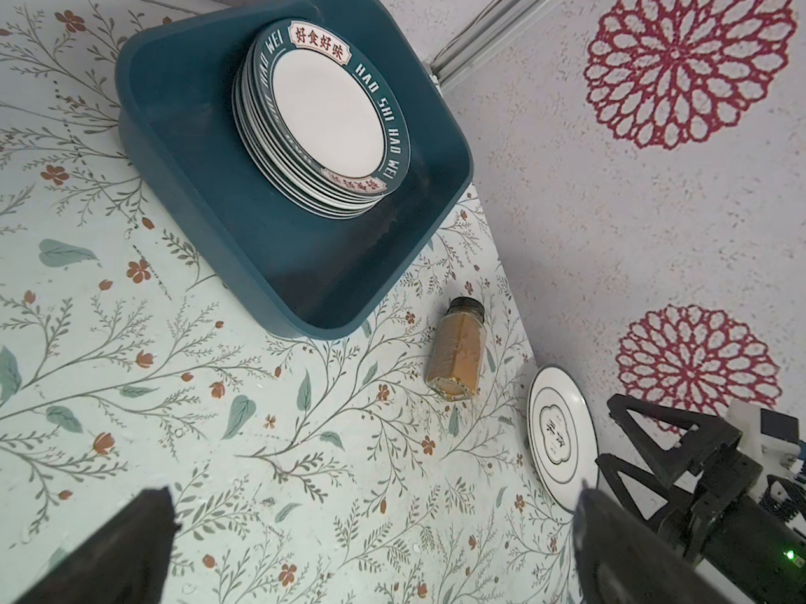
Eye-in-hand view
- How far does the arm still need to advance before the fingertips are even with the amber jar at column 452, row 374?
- ~28.5 centimeters
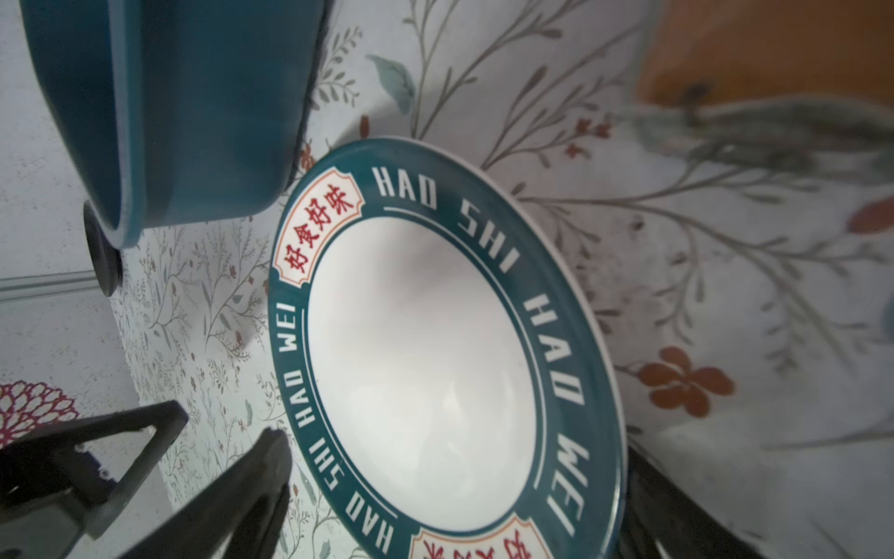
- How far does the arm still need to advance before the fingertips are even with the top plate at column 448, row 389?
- ~3.0 centimeters
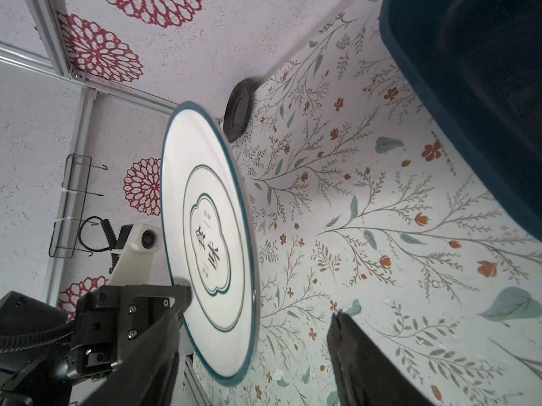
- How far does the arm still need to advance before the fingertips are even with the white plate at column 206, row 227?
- ~8.1 centimeters
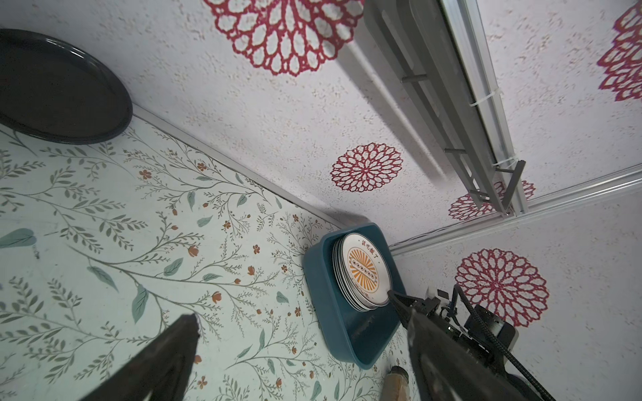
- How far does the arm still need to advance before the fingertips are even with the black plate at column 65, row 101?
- ~24.9 centimeters
